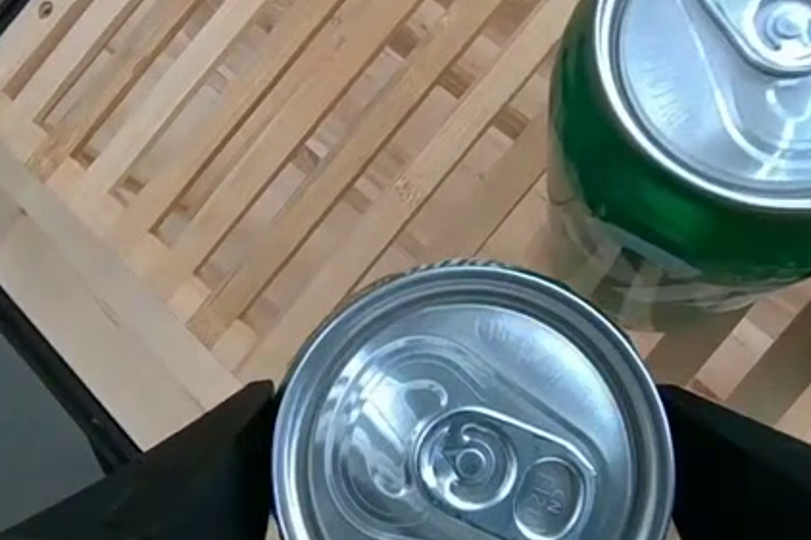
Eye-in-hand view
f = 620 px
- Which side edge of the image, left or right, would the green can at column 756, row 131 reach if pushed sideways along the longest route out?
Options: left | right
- left
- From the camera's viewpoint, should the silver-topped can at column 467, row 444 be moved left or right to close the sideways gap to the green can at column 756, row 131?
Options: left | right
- right
